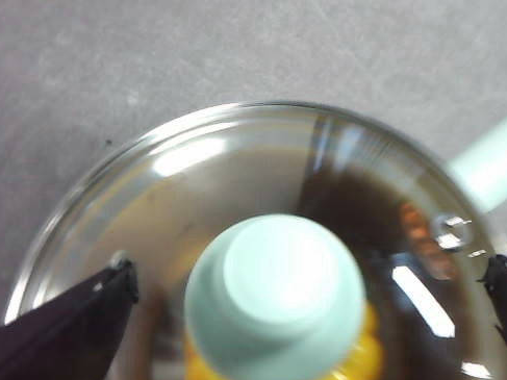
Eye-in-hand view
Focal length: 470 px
<question>What two moves in the plane perpendicular to the gripper's axis would put the TCP in line with the lid at 233,170?
A: right: 3.1 centimetres and up: 0.5 centimetres
B: left: 3.1 centimetres and up: 0.5 centimetres</question>
<answer>B</answer>
<question>Tell me the up/down offset of the pumpkin at 357,371 relative to the end effector's line of sight in the wrist image.
A: down: 4.1 centimetres
B: up: 4.1 centimetres</question>
<answer>A</answer>
<question>would 9 centimetres of forward travel leave the gripper short of the lid at 233,170
A: No
B: Yes</question>
<answer>A</answer>
<question>How far past the fingertips, in the pointing direction, is the pumpkin at 357,371?</question>
<answer>0.8 centimetres</answer>
<question>Compared with the jaws, is the pumpkin at 357,371 on the left or the right?
A: left
B: right</question>
<answer>B</answer>
